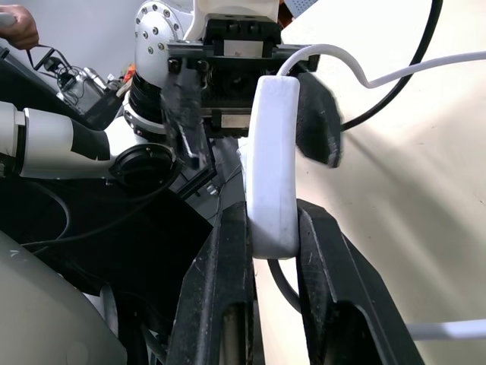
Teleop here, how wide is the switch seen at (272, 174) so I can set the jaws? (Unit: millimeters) 15 millimeters wide.
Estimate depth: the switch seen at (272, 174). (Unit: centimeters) Depth: 8.5 centimeters.
